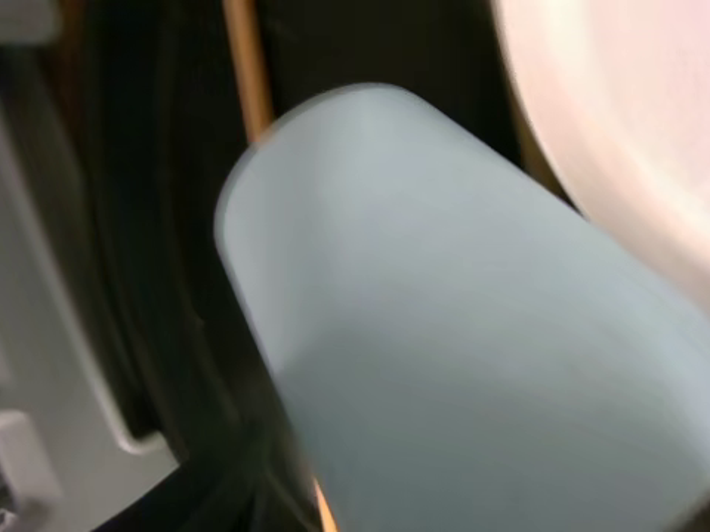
Looking through the camera, the spot at (329, 120) is about 13.3 centimeters away.
Looking through the camera, the spot at (685, 288) is about 10.7 centimeters away.
Looking through the camera, the spot at (74, 254) is about 17.5 centimeters away.
Looking through the camera, the spot at (656, 451) is about 9.8 centimeters away.
Looking through the camera, the spot at (416, 274) is about 11.6 centimeters away.
